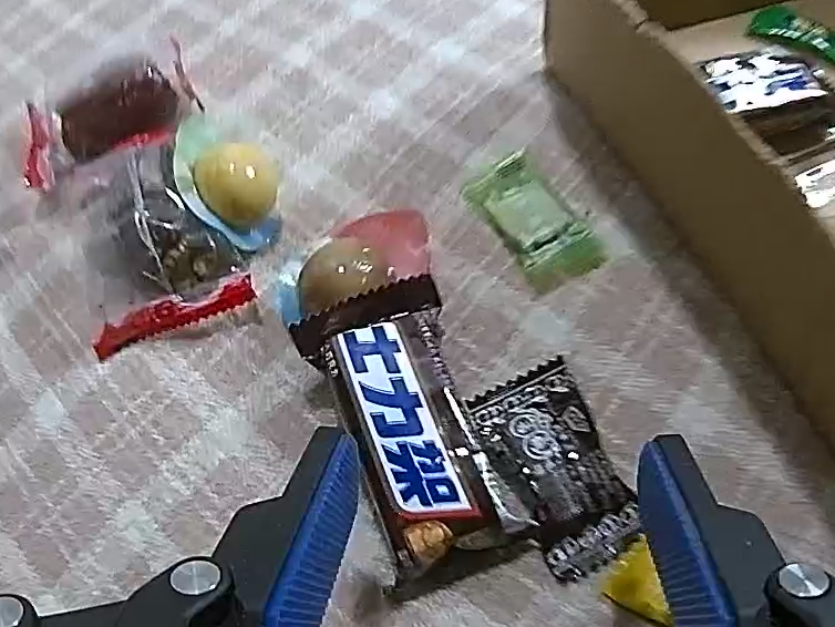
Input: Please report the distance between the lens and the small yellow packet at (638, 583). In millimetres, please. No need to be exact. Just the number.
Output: 149
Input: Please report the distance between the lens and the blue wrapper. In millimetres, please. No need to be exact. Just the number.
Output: 194
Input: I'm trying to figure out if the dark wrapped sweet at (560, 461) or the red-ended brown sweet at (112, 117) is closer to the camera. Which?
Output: dark wrapped sweet
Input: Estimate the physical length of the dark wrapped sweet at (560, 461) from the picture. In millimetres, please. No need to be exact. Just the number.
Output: 52
